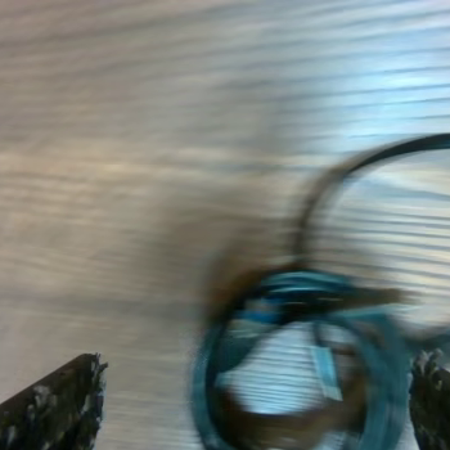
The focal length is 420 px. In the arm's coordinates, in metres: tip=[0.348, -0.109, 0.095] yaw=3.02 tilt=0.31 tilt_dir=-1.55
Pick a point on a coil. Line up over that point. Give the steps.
Coil: pixel (302, 370)
Where the gripper would land: (270, 272)
Gap right in the image ≈ 0.016 m
Gap up in the image ≈ -0.048 m
Image right, in the arm's axes = (cos(yaw), sin(yaw)) = (cos(3.02), sin(3.02)) = (-0.993, 0.121)
Image up, in the arm's axes = (-sin(yaw), cos(yaw)) = (-0.121, -0.993)
Move = gap right · image right + gap up · image up = 0.016 · (-0.993, 0.121) + (-0.048) · (-0.121, -0.993) = (-0.010, 0.050) m
New position = tip + move = (0.348, -0.109) + (-0.010, 0.050) = (0.338, -0.059) m
Distance to move = √((-0.010)² + 0.050²) = 0.051 m
Lined up before moving (within 0.02 m)? 0.051 ≥ 0.02, so no
